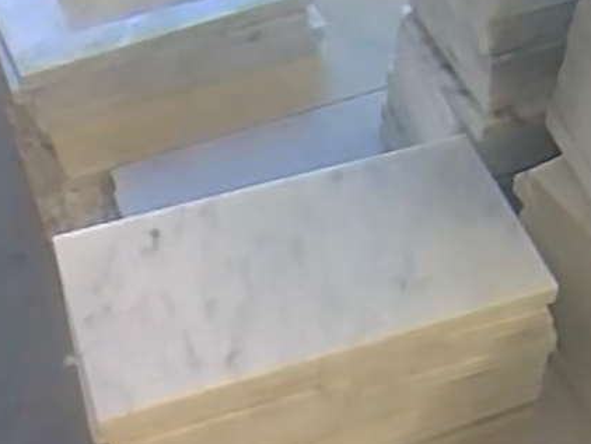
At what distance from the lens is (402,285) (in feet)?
1.14

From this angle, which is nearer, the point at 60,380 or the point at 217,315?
the point at 217,315

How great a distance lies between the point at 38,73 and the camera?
1.678 feet

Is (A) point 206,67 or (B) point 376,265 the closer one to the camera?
(B) point 376,265

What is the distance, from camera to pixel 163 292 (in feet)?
1.15

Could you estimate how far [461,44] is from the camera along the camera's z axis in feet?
1.37

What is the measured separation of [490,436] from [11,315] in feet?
3.89

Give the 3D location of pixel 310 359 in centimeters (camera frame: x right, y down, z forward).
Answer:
(0.5, 4.3, 33.0)

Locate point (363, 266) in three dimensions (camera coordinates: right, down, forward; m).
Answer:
(0.023, 0.015, 0.352)

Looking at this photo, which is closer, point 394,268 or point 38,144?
point 394,268

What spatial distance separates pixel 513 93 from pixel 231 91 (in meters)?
0.20

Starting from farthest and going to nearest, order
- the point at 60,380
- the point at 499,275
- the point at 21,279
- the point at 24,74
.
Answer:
1. the point at 21,279
2. the point at 60,380
3. the point at 24,74
4. the point at 499,275

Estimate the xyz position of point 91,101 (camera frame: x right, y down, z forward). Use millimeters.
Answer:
(-101, -60, 537)

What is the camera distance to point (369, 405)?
36.4cm

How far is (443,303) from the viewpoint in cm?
34.1

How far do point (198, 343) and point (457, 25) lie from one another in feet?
0.57

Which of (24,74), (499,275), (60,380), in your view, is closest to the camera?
(499,275)

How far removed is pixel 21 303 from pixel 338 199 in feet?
3.95

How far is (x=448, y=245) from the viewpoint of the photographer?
0.36 m

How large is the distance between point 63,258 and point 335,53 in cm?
24.8

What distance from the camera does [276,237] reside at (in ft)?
1.21

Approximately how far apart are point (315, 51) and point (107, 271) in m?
0.24

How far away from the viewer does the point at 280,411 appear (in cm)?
34.7
